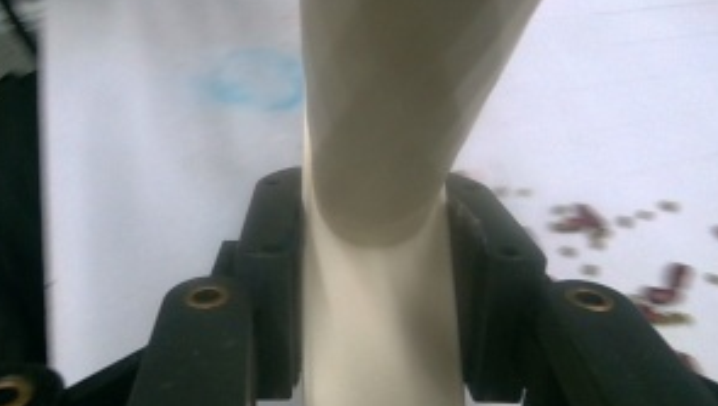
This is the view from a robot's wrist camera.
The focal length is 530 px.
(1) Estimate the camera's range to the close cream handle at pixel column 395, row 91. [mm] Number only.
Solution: 69
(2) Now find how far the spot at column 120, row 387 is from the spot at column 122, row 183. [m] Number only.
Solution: 0.184
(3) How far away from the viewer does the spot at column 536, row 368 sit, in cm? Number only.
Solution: 7.7
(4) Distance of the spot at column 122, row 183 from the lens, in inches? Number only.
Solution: 9.1
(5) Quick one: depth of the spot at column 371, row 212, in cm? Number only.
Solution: 9.1
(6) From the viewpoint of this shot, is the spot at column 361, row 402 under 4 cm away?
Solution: no
